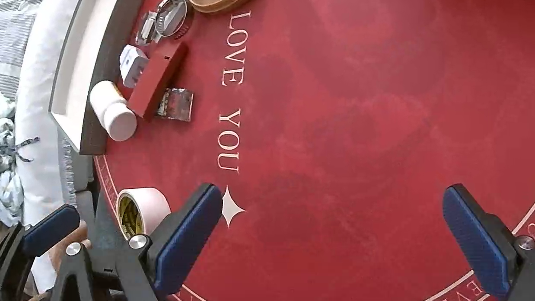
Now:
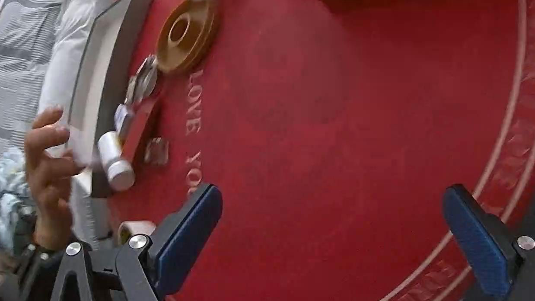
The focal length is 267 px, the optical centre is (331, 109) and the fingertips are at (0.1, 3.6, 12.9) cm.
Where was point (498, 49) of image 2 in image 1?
out of view
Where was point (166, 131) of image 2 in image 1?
[192, 81]
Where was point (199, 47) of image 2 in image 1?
out of view
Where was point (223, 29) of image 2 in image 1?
out of view
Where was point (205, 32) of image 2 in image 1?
out of view
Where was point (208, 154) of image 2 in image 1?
[249, 114]
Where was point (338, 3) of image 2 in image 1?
out of view
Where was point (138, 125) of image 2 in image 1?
[152, 71]
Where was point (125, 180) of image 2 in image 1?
[123, 129]
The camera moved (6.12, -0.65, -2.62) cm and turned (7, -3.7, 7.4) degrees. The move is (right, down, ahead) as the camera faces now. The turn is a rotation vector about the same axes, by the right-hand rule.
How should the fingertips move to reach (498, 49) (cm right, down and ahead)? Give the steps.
Same point in image 1: out of view, so can't triangulate
Estimated depth ≈ 13.6 cm
Right of the camera ≈ 10.1 cm
Down from the camera ≈ -3.6 cm
From the fingertips = (right, down, depth) − fingertips = (10.1, -3.6, 13.6) − (0.1, 3.6, 12.9) = (10.0, -7.2, 0.7) cm
Between the fingers? no
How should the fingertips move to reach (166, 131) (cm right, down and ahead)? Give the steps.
Same point in image 1: (192, 81)
Lens distortion: too large to triangulate
Estimated depth ≈ 22.3 cm
Right of the camera ≈ -16.0 cm
Down from the camera ≈ 2.2 cm
From the fingertips = (right, down, depth) − fingertips = (-16.0, 2.2, 22.3) − (0.1, 3.6, 12.9) = (-16.1, -1.4, 9.4) cm
Between the fingers? no
